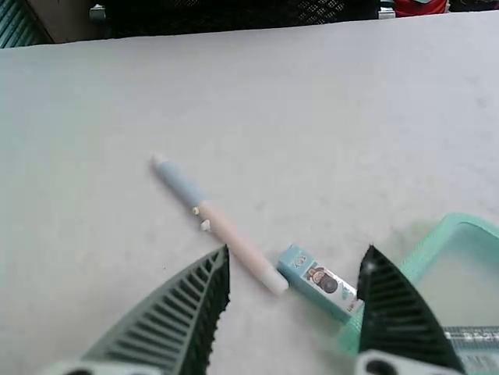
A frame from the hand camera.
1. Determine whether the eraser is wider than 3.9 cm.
no
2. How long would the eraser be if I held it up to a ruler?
I make the eraser about 4.8 cm.
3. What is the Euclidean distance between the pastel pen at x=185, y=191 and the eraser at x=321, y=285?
My estimate is 11.0 cm.
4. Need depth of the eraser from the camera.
I'd say 18.6 cm.
